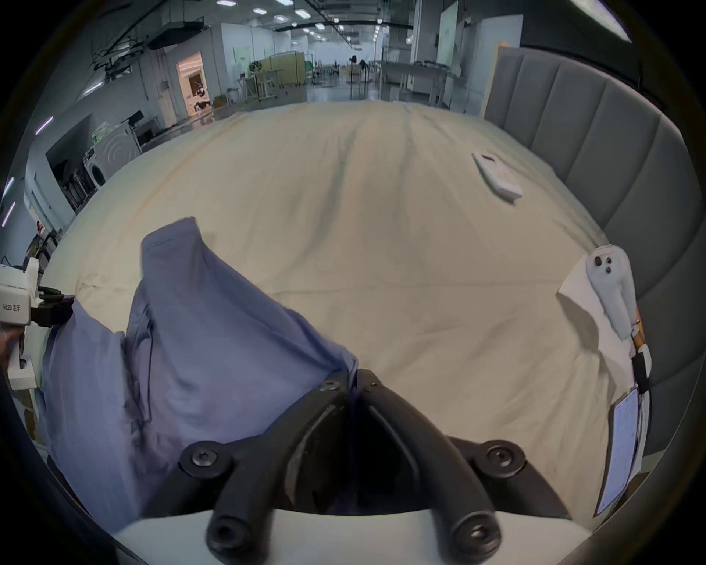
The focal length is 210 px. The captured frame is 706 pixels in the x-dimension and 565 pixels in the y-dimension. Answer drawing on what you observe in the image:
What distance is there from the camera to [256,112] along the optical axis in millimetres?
527

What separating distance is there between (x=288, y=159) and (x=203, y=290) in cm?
22.9

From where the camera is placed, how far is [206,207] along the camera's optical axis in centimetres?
21.2

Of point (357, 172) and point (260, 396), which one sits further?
point (357, 172)

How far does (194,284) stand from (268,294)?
71mm

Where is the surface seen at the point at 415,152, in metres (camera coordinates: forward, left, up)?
(0.284, -0.100, 0.209)

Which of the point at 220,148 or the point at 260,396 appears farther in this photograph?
the point at 220,148

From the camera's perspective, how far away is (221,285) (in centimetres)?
14.5

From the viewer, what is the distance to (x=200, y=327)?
4.97 inches

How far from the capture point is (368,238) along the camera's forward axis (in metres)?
0.180

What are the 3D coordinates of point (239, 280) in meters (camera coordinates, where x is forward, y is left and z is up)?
(0.142, 0.085, 0.002)

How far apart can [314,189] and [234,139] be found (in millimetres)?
342

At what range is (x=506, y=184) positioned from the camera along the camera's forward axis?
0.240m

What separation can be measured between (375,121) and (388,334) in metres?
0.465

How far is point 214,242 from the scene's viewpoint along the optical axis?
0.179 meters

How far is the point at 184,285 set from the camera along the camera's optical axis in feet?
0.465

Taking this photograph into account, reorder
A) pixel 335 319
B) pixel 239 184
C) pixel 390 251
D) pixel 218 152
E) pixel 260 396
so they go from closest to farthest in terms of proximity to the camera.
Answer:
pixel 260 396
pixel 335 319
pixel 390 251
pixel 239 184
pixel 218 152

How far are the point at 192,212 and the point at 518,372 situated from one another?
0.379m

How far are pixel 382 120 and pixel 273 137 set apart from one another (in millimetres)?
251

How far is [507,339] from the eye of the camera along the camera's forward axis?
12.9 cm

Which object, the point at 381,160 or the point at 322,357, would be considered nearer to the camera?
the point at 322,357

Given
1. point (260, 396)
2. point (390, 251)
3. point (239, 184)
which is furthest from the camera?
point (239, 184)

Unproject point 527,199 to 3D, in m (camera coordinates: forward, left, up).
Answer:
(0.234, -0.273, 0.130)
